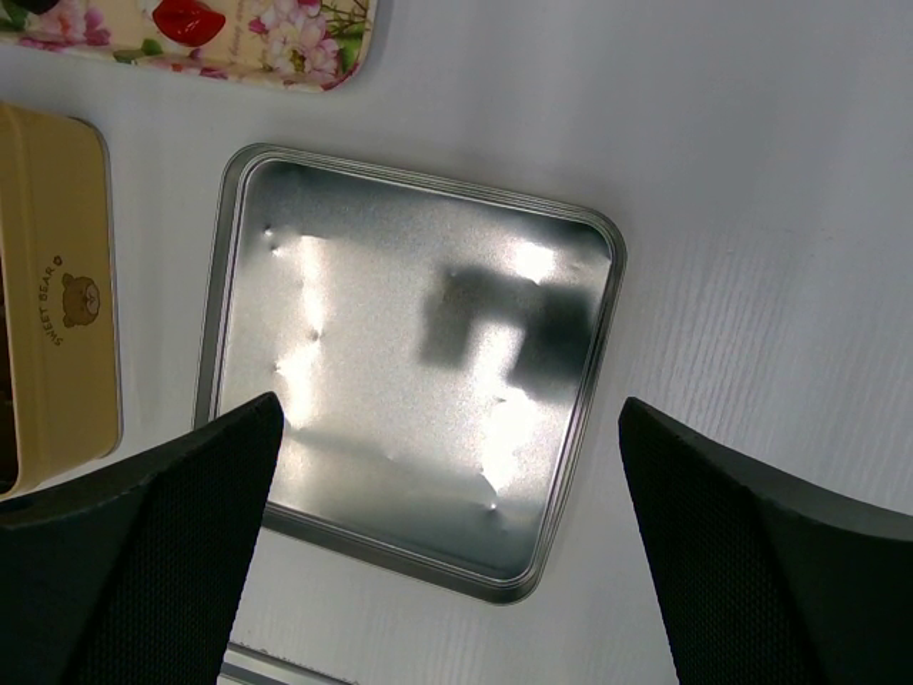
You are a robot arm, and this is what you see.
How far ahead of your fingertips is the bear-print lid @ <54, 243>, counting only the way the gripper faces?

About 0.116 metres

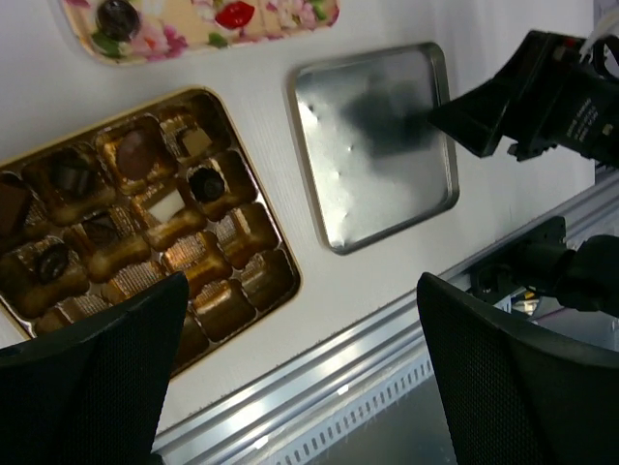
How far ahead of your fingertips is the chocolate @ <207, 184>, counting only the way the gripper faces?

About 0.131 metres

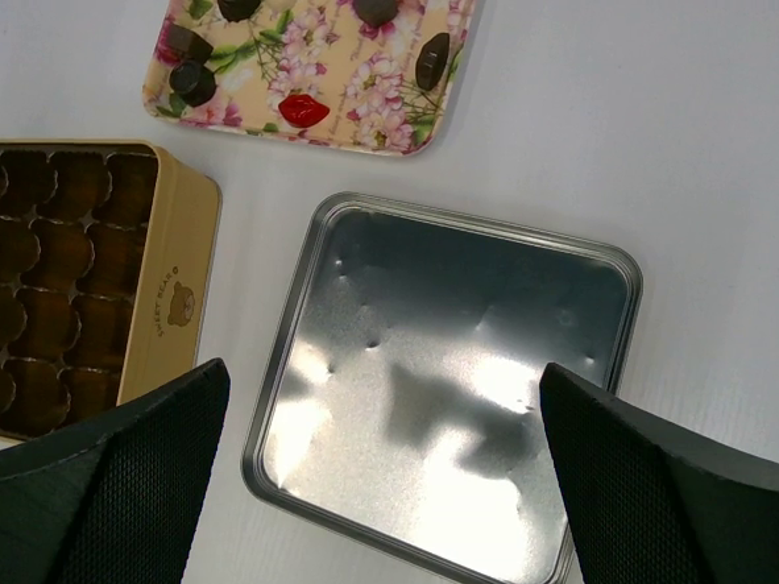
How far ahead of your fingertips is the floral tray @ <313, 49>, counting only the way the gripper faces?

About 0.261 metres

